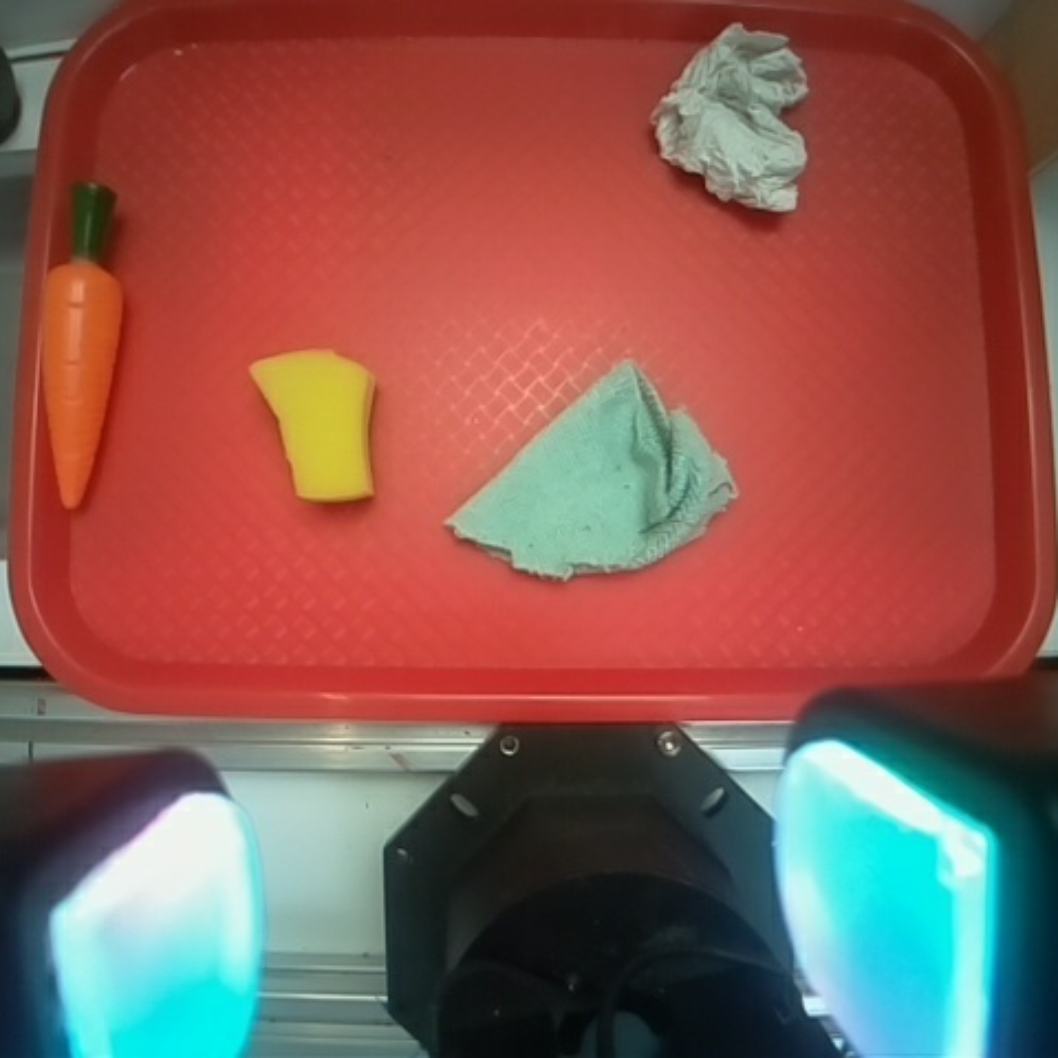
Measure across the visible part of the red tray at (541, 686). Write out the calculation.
Actual size ≈ 41.6 cm
Opposite edges: (20, 361), (1043, 361)
Size in the image = 1043 − 20 = 1023 px
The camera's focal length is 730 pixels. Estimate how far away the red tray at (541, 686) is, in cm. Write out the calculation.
Depth = focal length × actual size / size in the image = 730 × 41.6 / 1023 = 29.7 cm
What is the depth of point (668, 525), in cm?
27.2
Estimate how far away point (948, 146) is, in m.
0.308
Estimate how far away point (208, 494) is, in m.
0.285
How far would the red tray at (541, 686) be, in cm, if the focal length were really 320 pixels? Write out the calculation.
Depth = focal length × actual size / size in the image = 320 × 41.6 / 1023 = 13.0 cm
